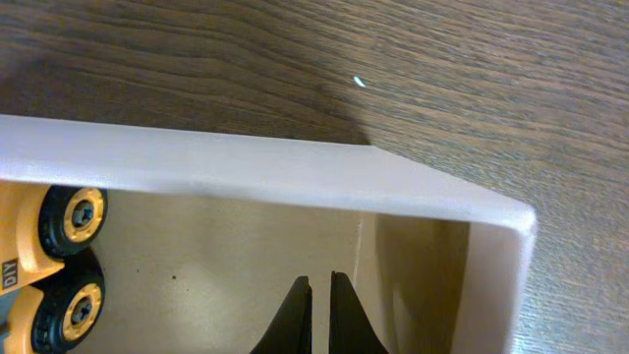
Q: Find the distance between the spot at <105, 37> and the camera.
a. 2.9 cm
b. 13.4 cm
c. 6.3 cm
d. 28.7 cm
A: b
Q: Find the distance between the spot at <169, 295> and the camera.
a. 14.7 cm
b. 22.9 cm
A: a
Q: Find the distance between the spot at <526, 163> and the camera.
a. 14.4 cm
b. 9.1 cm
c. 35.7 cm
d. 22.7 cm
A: a
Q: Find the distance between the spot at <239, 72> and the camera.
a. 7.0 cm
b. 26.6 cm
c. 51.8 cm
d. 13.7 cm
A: d
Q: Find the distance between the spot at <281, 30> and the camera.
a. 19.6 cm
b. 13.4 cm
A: b
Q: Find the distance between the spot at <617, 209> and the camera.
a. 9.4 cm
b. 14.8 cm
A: b
